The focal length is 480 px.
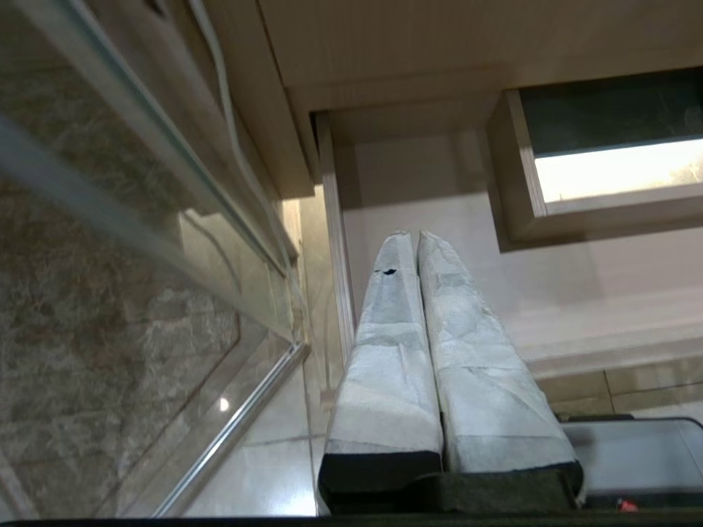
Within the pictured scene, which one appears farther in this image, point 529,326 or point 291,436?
point 291,436

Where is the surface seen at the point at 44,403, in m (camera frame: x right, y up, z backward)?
(-0.566, -0.259, -0.883)

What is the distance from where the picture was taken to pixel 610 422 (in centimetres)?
65.4

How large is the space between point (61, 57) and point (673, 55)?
0.645 meters

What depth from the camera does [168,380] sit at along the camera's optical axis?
89.0 cm

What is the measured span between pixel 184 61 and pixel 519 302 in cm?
53.4

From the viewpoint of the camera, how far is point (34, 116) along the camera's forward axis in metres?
0.254

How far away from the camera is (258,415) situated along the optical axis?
89.1cm

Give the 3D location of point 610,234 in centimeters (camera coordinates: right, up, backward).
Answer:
(39.8, 4.3, -71.5)

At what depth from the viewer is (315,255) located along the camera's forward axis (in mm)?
999

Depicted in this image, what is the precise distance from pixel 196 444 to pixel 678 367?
93.4 centimetres

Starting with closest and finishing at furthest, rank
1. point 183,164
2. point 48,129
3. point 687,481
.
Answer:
point 48,129, point 183,164, point 687,481

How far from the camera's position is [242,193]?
0.650m

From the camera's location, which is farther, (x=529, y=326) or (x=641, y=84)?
(x=641, y=84)

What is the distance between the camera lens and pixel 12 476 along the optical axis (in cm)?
85.7

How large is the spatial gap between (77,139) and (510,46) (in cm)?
43.6

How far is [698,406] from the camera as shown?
2.897ft

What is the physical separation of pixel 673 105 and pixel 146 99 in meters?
0.857

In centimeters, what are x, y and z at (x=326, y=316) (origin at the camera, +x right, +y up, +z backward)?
(-5.4, -11.1, -95.9)

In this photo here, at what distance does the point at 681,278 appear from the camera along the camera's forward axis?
2.279 feet

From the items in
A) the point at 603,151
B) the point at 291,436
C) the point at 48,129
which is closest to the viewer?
the point at 48,129

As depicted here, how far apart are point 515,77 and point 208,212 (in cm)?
40.0

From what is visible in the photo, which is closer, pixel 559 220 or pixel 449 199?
pixel 559 220
